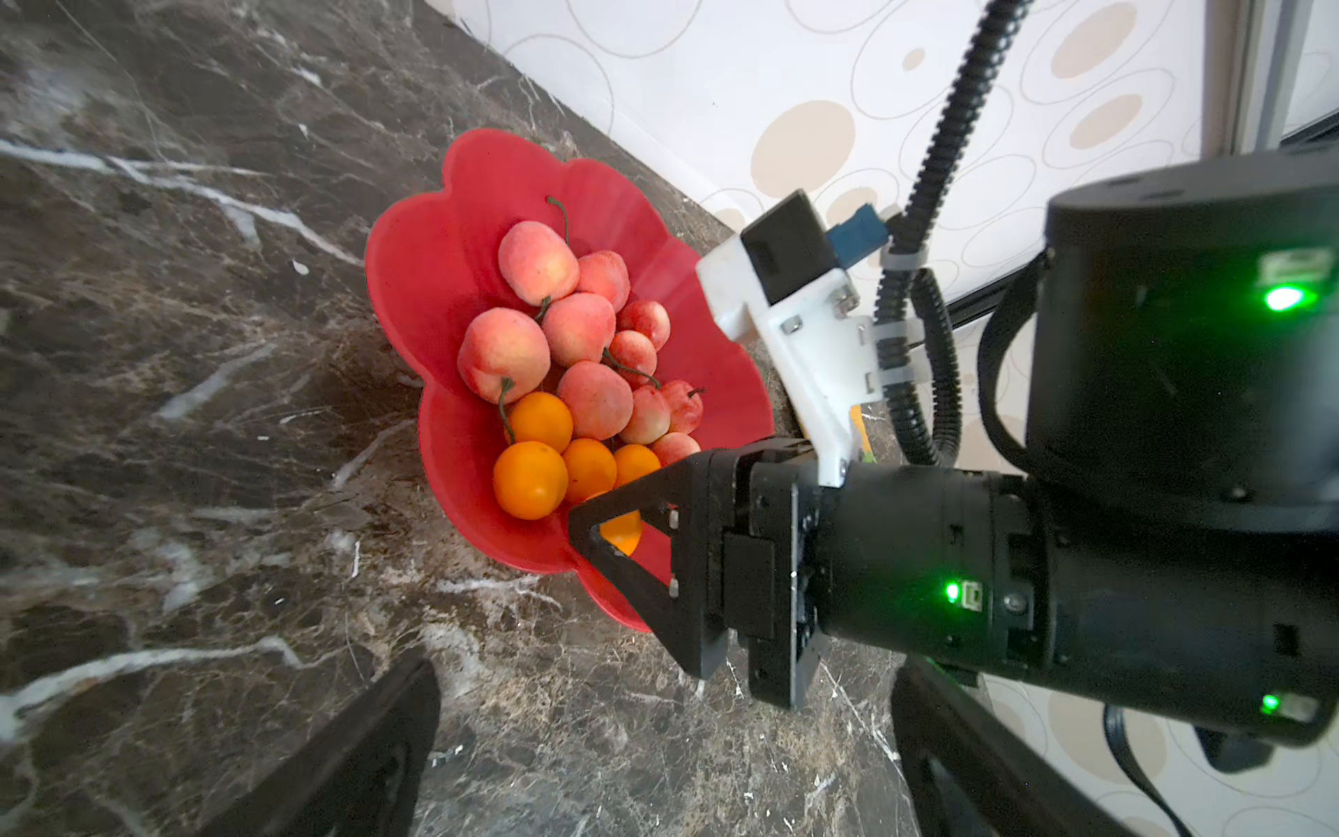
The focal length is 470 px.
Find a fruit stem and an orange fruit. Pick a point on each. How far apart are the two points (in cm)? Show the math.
Fruit stem: pixel (509, 381), depth ≈ 21.6 cm
Orange fruit: pixel (527, 469), depth ≈ 20.1 cm
Gap across the image ≈ 3.8 cm
Depth gap = 21.6 - 20.1 = 1.5 cm
Straight-line distance = √(gap across the image² + depth gap²) = √(3.8² + 1.5²) = 4.1 cm
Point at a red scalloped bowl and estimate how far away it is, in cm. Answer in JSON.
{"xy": [434, 280], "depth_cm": 20.7}
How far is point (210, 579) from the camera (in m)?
0.152
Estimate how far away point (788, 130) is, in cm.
45.6
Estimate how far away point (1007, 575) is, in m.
0.119
